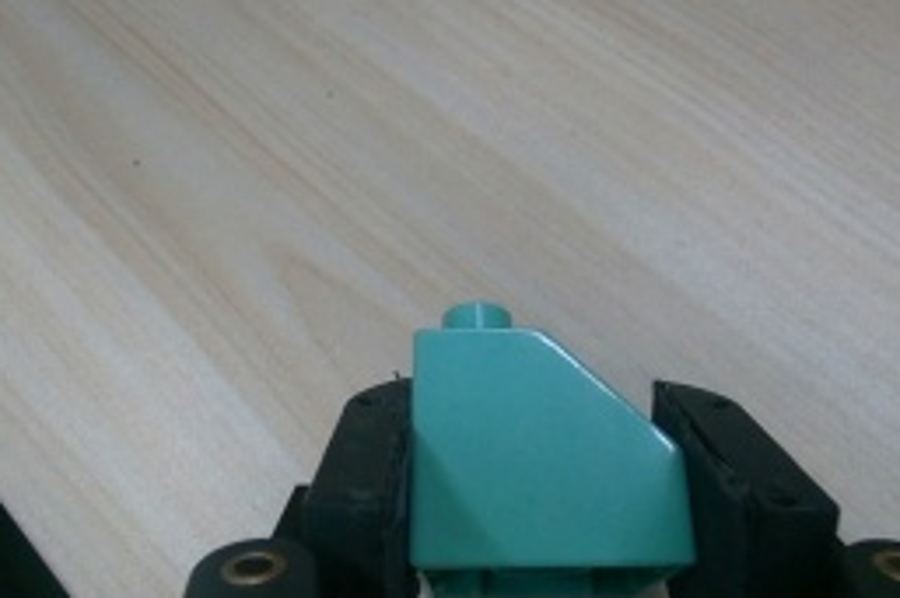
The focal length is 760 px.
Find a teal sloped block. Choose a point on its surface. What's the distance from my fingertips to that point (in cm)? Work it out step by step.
Where the fingertips would meet: at (530, 449), depth ≈ 11.2 cm
Teal sloped block: at (527, 463), depth ≈ 8.8 cm
Forward = object depth − fingertip depth = 8.8 − 11.2 = -2.4 cm
Right of the fingertips ≈ -0.2 cm
Down from the fingertips ≈ 0.0 cm
Distance = √(forward² + right² + down²) = √((-2.4)² + (-0.2)² + 0.0²) = 2.4 cm
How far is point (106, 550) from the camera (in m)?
0.129
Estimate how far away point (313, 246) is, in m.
0.144
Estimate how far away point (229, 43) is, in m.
0.162
